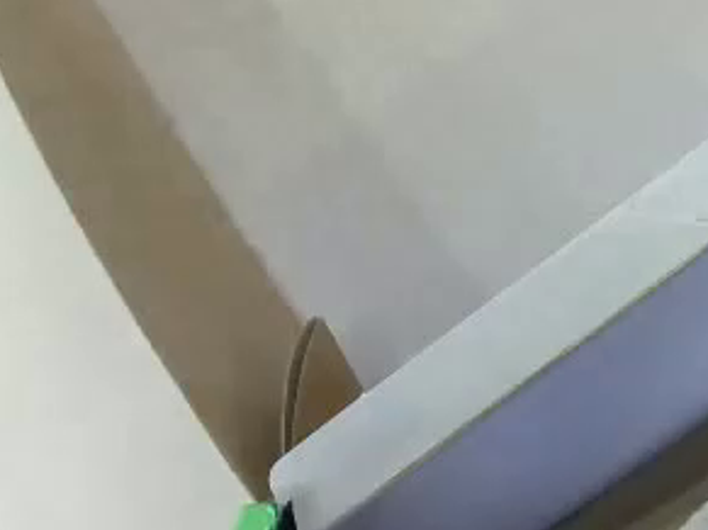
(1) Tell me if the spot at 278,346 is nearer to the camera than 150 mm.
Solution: no
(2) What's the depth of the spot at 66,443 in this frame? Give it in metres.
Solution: The camera is 0.182 m from the spot at 66,443.
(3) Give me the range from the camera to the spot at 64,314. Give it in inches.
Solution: That's 7.3 in.
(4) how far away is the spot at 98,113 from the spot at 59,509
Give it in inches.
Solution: Straight line: 4.2 in.
